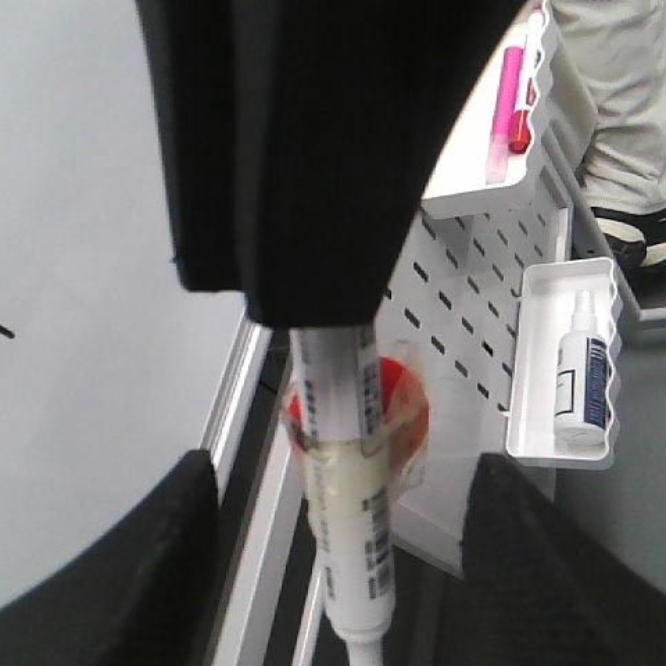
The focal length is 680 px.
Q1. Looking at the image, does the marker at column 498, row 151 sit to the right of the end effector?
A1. yes

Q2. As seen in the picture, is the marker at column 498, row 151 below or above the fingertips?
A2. above

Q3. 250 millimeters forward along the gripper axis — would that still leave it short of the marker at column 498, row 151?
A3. yes

